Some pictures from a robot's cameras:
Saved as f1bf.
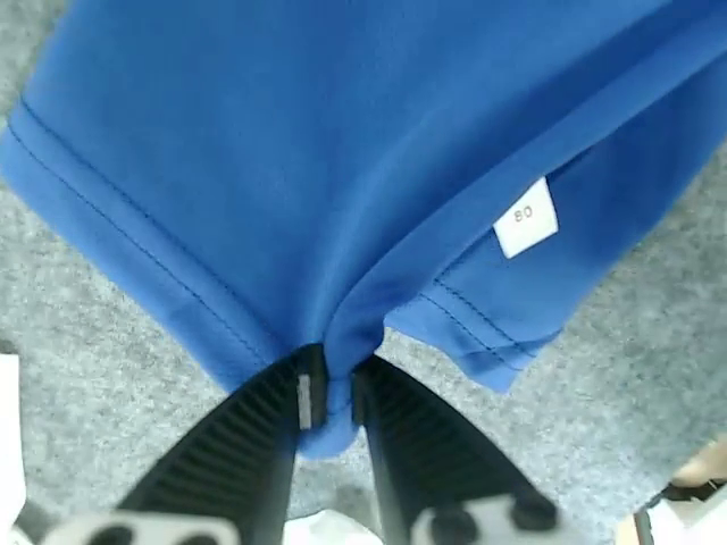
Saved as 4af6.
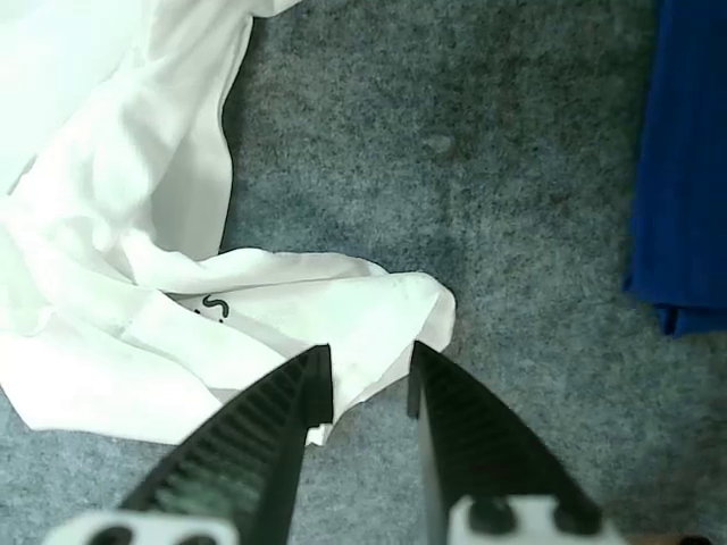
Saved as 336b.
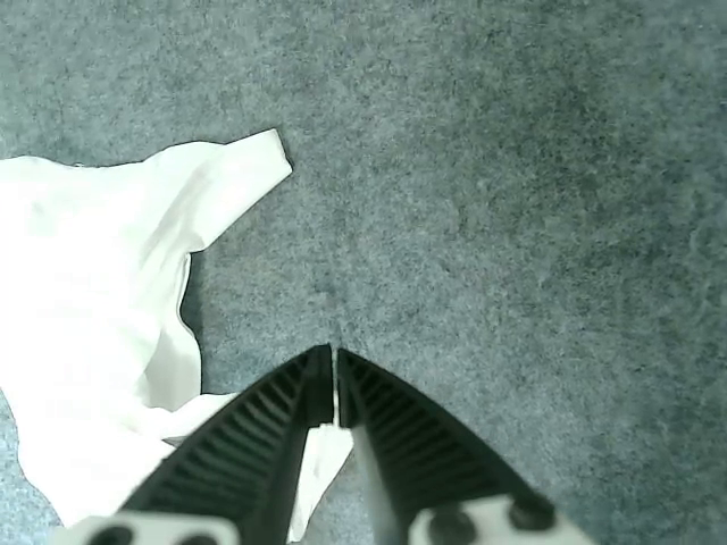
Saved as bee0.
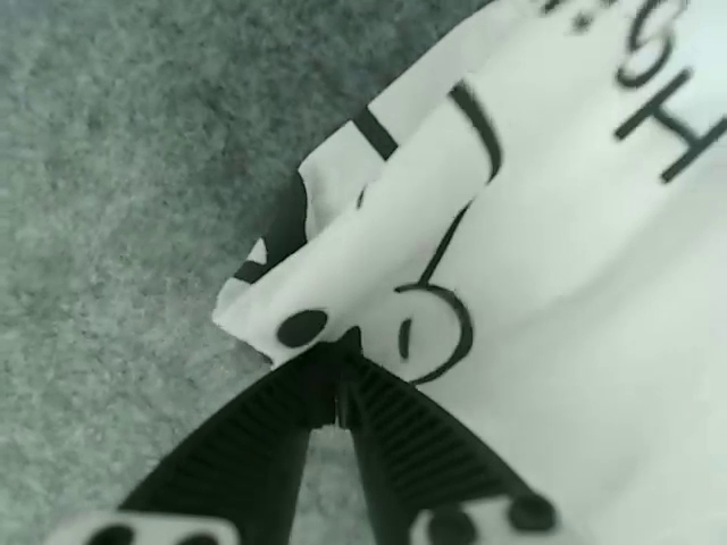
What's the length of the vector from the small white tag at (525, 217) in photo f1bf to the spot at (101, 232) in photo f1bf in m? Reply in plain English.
Roughly 0.117 metres.
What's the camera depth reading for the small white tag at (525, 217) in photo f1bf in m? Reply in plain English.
The small white tag at (525, 217) in photo f1bf sits about 0.145 metres away.
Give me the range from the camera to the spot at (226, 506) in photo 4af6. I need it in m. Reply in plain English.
0.079 metres, roughly.
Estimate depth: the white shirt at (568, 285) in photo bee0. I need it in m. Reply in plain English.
Approximately 0.118 metres.
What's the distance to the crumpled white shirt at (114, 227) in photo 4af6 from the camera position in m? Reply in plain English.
That's 0.167 metres.
